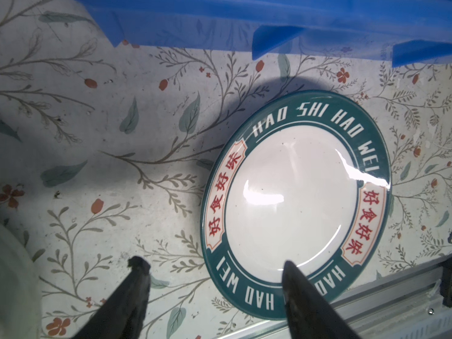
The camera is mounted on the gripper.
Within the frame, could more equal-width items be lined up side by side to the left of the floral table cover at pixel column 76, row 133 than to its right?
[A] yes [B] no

[B]

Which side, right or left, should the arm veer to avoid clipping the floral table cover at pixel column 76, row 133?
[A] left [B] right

[B]

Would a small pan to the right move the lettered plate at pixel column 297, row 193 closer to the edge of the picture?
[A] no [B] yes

[A]

